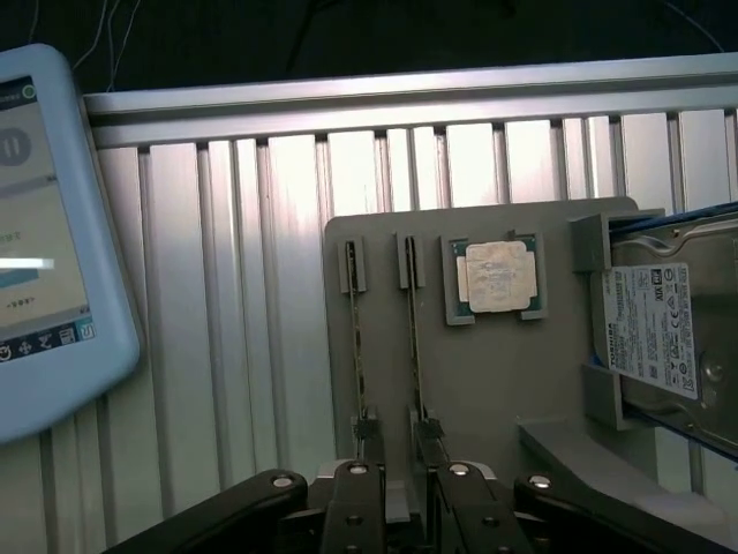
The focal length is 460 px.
Input: Find the distance between the surface at 715,432 and the camera. Answer in millimetres. Format: JSON
Output: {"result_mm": 191}
Input: Depth to the surface at 173,47, please. Answer in millimetres. Format: JSON
Output: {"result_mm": 1140}
Input: In this picture, how far from the camera is the surface at 76,267 (millimetres)? Format: JSON
Output: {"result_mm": 269}
Input: What distance separates the surface at 409,369 from the camera (millimetres)? Format: JSON
Output: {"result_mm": 295}
Input: Estimate the distance between the camera and the surface at 428,336. Answer in millimetres. Format: JSON
Output: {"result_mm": 296}
